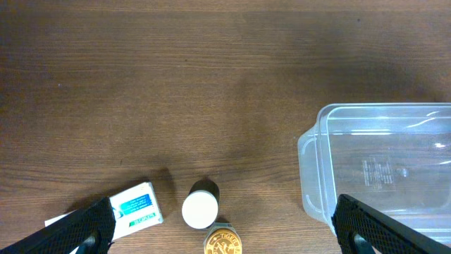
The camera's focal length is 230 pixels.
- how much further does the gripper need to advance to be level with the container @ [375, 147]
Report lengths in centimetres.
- Approximately 21 cm.
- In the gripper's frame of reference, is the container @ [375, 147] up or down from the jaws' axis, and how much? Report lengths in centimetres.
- Go 10 cm down.
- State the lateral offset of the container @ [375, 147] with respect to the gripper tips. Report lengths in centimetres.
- It comes to 21 cm right.
